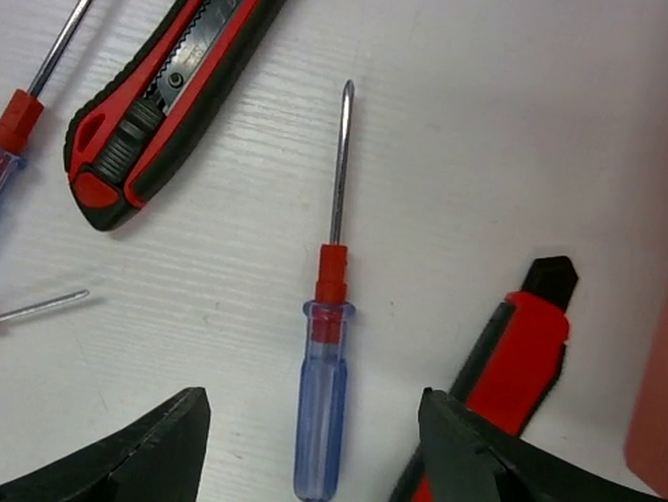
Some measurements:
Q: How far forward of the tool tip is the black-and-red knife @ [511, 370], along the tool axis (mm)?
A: 39 mm along the approach axis.
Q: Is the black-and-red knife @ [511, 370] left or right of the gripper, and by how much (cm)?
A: For the black-and-red knife @ [511, 370]: 7.5 cm to the right.
